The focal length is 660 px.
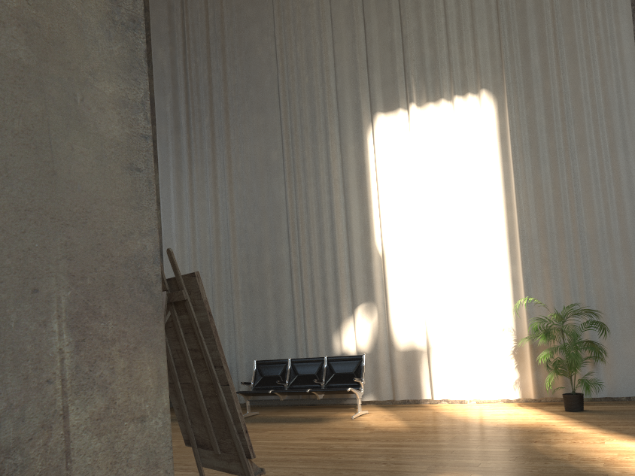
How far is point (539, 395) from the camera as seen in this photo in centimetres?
893

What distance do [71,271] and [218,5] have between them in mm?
10242

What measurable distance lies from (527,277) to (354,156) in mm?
3203

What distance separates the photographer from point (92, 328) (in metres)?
2.46

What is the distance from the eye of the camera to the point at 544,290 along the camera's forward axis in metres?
9.09

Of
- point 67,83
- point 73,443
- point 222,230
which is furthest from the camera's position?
point 222,230

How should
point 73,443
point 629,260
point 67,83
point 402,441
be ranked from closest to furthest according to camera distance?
point 73,443 → point 67,83 → point 402,441 → point 629,260

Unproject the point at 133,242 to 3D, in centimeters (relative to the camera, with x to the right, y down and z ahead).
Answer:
(-77, 2, 274)

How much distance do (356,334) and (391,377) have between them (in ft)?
2.80

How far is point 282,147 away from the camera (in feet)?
36.3

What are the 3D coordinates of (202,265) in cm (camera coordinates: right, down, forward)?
(-199, 49, 1143)

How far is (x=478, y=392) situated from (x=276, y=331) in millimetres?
3359

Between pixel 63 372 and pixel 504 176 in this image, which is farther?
pixel 504 176

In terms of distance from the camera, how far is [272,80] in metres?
11.2

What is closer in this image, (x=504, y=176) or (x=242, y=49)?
(x=504, y=176)

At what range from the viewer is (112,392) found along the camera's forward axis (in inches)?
98.3

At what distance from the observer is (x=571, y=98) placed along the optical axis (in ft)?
30.3

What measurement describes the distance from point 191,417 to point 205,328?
67 cm

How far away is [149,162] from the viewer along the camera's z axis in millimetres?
2916

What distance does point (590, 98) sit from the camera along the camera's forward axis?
9.11 m

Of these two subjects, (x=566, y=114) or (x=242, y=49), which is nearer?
(x=566, y=114)

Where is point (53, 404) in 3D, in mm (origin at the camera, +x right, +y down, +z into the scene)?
(-920, 577, 2230)

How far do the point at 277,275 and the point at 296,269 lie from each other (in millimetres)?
361
